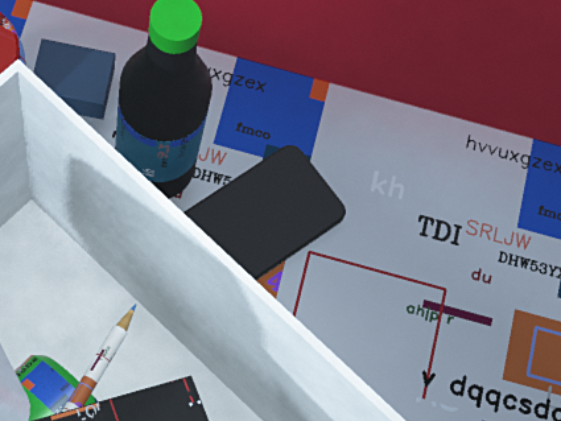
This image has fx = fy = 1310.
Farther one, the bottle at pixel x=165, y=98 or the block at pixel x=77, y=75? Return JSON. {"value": "block"}
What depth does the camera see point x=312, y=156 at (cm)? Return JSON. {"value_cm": 98.8}
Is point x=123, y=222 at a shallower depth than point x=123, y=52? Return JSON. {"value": true}
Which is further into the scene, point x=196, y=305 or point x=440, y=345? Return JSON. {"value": "point x=440, y=345"}
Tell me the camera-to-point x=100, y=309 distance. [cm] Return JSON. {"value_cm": 92.2}
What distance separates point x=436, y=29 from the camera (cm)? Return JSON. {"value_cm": 136.0}
